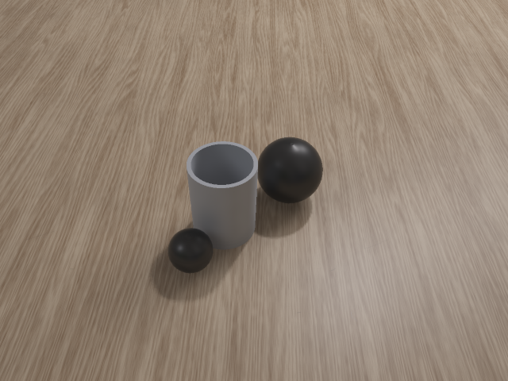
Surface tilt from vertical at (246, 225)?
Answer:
1 deg.
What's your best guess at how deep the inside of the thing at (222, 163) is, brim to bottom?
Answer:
2.9 in.
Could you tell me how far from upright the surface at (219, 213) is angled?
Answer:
1 deg.
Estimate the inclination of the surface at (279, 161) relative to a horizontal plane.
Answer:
39 deg.
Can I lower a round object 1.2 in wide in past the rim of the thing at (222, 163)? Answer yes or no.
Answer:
Yes.
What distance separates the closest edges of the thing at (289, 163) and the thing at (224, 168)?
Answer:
0.6 in.
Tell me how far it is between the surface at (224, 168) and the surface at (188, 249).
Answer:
3.6 in.
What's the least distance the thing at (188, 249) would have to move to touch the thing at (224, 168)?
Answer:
0.2 in.
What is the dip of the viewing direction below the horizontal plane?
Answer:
44 deg.
